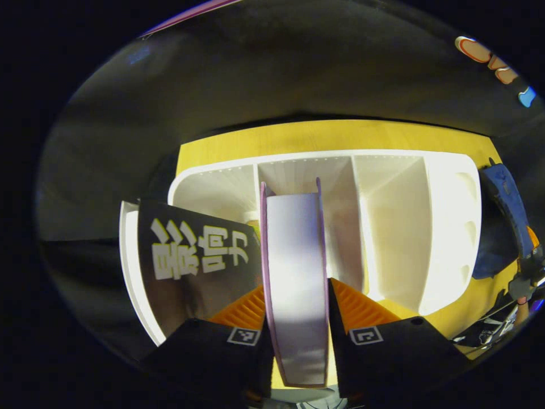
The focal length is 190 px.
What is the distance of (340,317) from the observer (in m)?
0.078

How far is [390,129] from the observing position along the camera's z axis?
1.102ft

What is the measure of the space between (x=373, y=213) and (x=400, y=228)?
0.083 m

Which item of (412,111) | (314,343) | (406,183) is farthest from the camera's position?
(412,111)

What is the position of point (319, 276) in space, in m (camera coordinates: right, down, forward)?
(0.026, 0.047, 0.094)

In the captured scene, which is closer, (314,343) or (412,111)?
(314,343)

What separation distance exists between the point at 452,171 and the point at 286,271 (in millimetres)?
251

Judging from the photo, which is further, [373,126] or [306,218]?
[373,126]

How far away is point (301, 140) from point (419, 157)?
0.237m

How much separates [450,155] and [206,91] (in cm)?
37.5

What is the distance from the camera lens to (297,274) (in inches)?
3.79

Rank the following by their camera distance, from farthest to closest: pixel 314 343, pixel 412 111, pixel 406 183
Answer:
pixel 412 111, pixel 406 183, pixel 314 343

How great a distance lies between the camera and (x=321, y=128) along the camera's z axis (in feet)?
1.128

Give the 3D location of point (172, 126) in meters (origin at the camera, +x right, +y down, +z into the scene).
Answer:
(-0.218, -0.181, 0.308)

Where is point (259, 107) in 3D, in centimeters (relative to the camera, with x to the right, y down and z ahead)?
(-3.4, -21.2, 30.6)

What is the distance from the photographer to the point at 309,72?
0.205m

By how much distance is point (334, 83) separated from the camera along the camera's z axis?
232mm

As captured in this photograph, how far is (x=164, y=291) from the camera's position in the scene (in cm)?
9.0

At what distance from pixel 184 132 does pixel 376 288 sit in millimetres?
541

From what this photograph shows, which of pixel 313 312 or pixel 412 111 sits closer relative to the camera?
pixel 313 312

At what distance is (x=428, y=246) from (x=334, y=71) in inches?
12.21

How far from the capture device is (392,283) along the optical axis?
8.59 inches

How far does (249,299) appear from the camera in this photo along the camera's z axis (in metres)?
0.111
